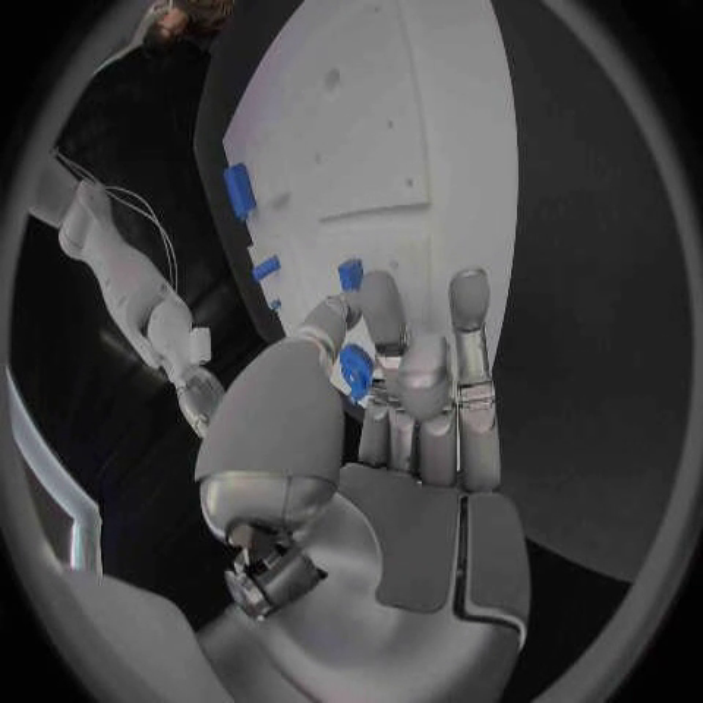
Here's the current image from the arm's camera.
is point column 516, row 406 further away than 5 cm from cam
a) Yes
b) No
a

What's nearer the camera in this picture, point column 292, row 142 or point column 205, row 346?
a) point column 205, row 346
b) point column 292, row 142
b

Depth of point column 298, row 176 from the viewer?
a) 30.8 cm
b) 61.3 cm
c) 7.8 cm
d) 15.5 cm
d

